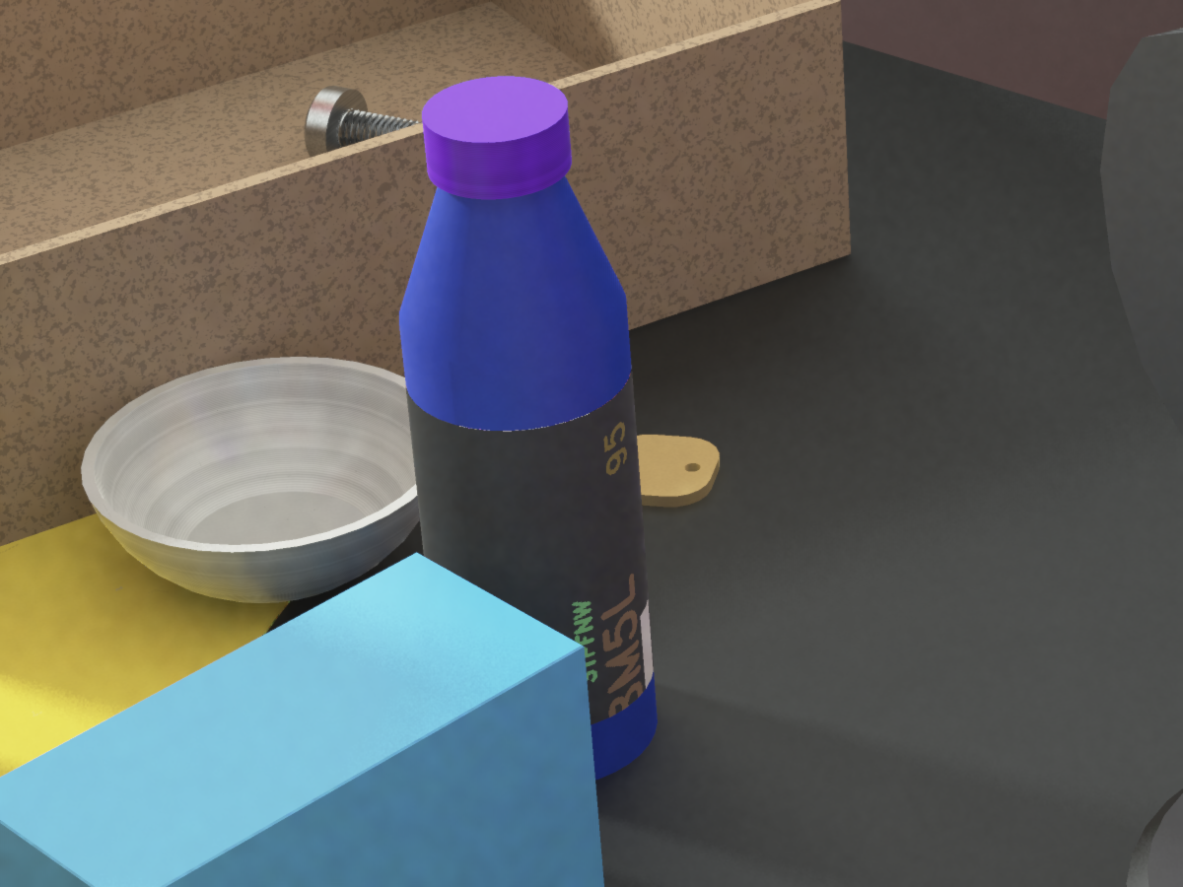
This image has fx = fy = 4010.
### Find the distance between the bowl at (x=259, y=477) and the camera. A rough figure will do.
99 cm.

### How far into the scene is the bottle at (x=529, y=395), counting from the camera? A rough figure will do.
83 cm.

### Quick one: depth of the point at (x=1116, y=192)? A rough figure will do.
72 cm.

### How far does the point at (x=144, y=171) lie from the point of view of this shot? A rough figure will do.
114 cm.

